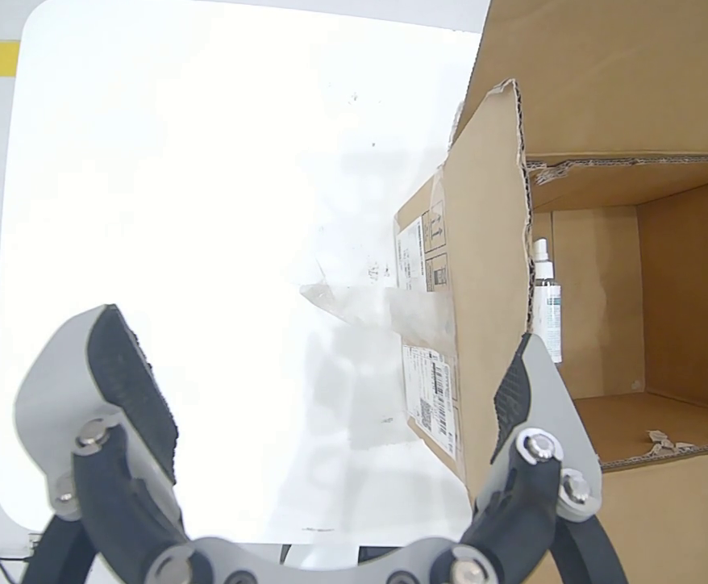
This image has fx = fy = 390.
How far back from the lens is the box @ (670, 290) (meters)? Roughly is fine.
0.43m.

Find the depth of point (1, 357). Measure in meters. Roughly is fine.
0.37m.

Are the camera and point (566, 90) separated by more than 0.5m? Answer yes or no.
No.

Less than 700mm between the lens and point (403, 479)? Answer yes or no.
Yes.

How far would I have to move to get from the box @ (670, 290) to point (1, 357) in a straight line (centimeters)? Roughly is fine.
74cm.

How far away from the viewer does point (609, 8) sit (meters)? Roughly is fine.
0.21m.

